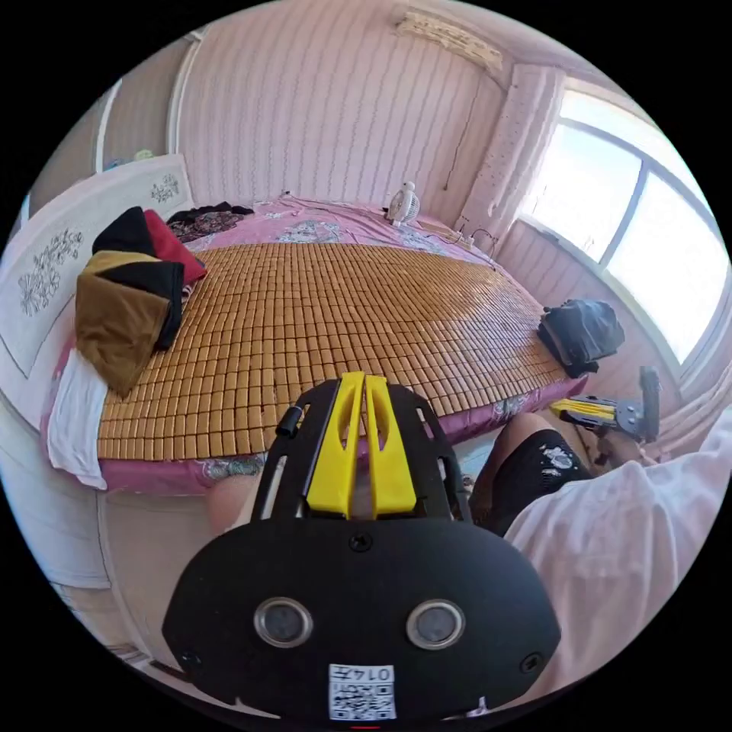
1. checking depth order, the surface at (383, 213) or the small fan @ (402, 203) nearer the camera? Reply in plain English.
The closer one is the small fan @ (402, 203).
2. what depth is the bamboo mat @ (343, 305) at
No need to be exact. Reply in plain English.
About 55 cm from the camera.
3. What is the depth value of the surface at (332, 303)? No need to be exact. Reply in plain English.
The depth is 55 cm.
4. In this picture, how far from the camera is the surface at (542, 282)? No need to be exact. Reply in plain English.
About 130 cm from the camera.
